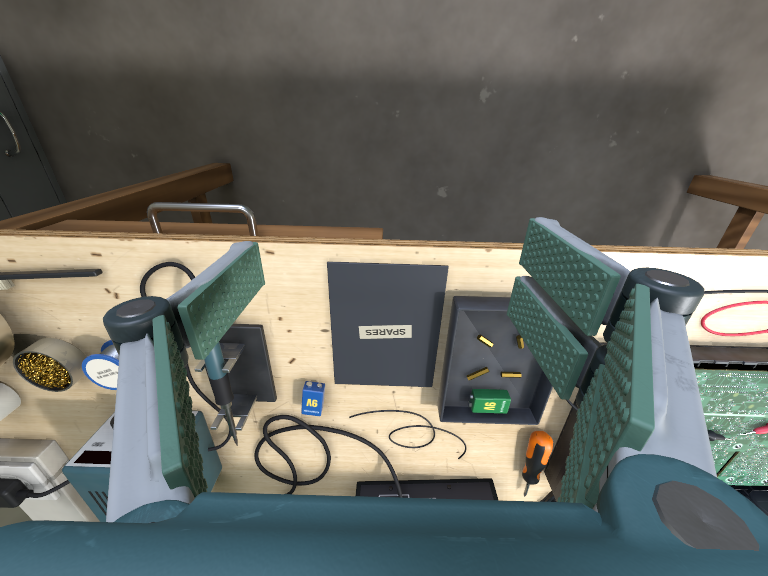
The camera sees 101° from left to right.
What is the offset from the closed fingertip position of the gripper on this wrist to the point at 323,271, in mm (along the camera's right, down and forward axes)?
(-66, -9, 158)

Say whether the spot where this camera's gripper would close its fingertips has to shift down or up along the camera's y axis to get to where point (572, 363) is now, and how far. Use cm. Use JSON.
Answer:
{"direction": "down", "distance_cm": 3.9}

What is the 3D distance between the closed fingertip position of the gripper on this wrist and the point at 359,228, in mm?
270

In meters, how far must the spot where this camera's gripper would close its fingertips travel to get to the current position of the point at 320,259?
0.168

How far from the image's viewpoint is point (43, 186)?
0.998 m

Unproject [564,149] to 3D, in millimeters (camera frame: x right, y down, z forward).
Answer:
(547, -420, 967)

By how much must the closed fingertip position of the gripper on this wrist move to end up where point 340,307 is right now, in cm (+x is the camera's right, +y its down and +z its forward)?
(-5.1, 3.0, 17.6)

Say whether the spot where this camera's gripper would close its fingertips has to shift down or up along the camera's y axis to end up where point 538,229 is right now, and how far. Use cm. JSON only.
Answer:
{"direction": "up", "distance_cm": 2.0}

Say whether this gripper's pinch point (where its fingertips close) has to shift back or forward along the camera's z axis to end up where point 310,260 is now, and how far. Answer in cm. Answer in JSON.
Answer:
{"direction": "forward", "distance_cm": 15.3}

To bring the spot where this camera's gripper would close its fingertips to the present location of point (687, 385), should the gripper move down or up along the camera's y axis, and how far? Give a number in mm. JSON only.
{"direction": "down", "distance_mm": 31}

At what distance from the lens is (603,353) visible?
12.3 cm

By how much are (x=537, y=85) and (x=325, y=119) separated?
23.90 inches

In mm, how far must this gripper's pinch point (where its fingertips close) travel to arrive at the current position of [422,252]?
153

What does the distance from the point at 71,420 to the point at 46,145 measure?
1.023m

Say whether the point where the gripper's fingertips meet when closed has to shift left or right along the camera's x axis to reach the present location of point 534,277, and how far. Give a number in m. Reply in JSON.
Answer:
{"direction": "right", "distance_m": 0.073}

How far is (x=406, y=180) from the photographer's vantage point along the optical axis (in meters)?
1.019

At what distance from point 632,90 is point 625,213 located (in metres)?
0.362

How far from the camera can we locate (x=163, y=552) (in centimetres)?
3.6

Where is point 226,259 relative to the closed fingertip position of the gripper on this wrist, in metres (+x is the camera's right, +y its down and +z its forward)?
(-0.078, -0.005, -0.023)

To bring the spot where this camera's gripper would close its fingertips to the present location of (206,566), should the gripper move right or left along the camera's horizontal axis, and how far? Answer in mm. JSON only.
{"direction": "left", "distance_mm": 22}
